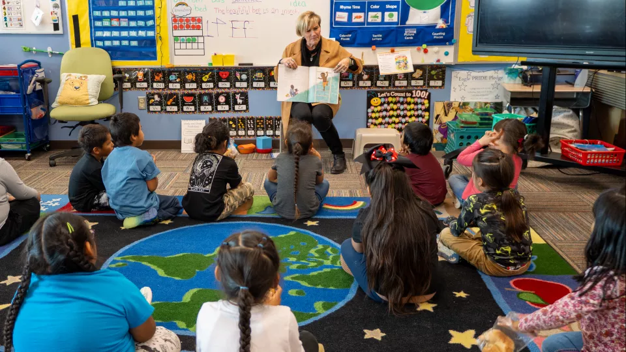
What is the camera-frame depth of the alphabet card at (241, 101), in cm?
531.6
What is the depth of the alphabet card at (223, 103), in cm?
532.0
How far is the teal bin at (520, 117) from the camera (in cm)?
469.1
